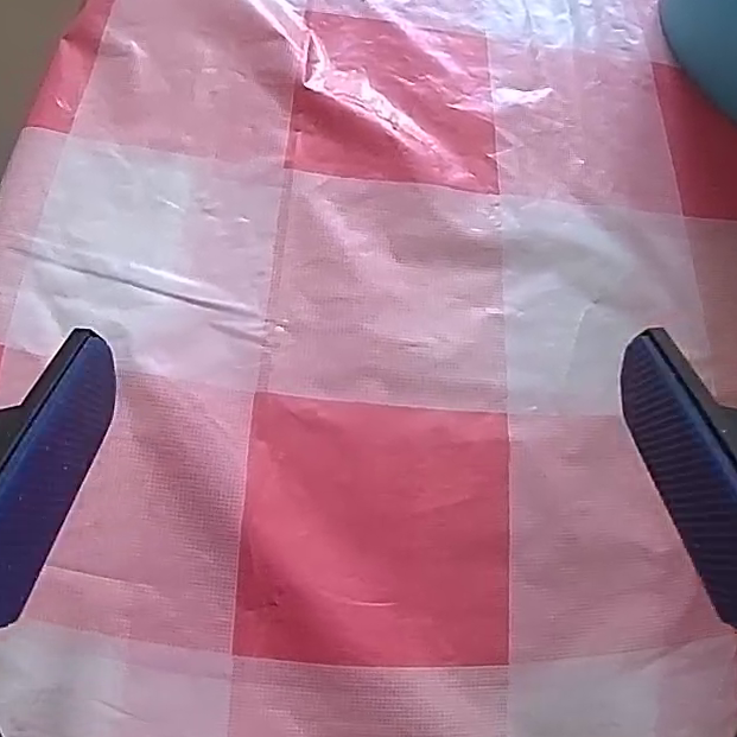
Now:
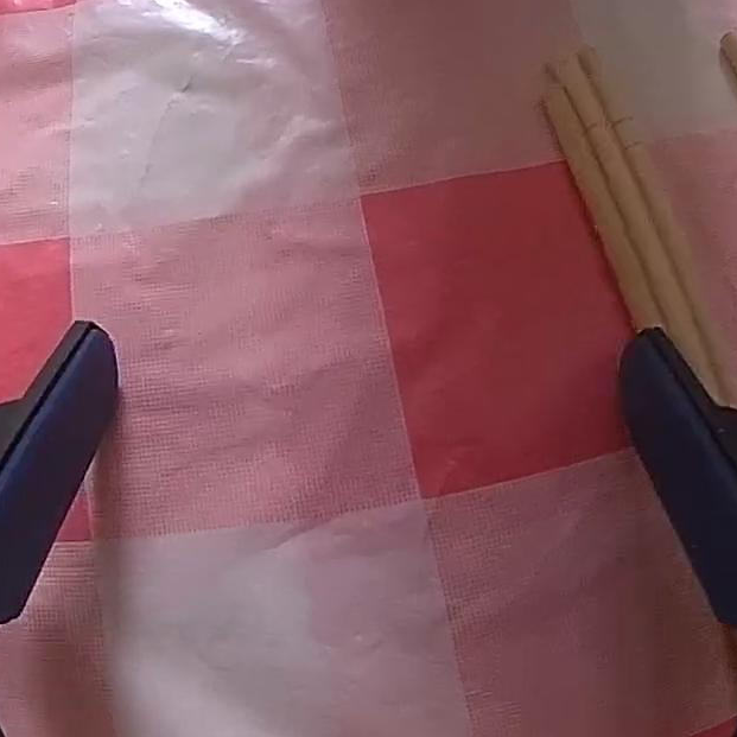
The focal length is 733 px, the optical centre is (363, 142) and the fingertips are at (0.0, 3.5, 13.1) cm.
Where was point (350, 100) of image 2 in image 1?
[712, 337]
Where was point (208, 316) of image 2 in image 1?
[614, 492]
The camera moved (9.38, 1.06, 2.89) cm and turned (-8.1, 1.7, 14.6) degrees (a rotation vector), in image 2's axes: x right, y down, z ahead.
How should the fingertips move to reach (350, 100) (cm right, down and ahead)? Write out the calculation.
Match in image 1: (712, 337)
Lens distortion: too large to triangulate
Estimated depth ≈ 14.6 cm
Right of the camera = (x - centre x) · depth / focal length = (350 - 363) · 14.6 / 733 = -0.3 cm
Down from the camera = (y - centre y) · depth / focal length = (100 - 142) · 14.6 / 733 = -0.8 cm
From the fingertips = (right, down, depth) - fingertips = (-0.3, -0.8, 14.6) - (0.0, 3.5, 13.1) = (-0.3, -4.3, 1.5) cm
Would the fingertips close on that exact spot? no
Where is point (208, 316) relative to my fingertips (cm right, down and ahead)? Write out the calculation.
Match in image 1: (614, 492)
Lens distortion: too large to triangulate
Estimated depth ≈ 12.4 cm
Right of the camera ≈ -2.7 cm
Down from the camera ≈ 3.1 cm
From the fingertips = (right, down, depth) - fingertips = (-2.7, 3.1, 12.4) - (0.0, 3.5, 13.1) = (-2.7, -0.4, -0.7) cm
Would the fingertips close on that exact spot? maybe
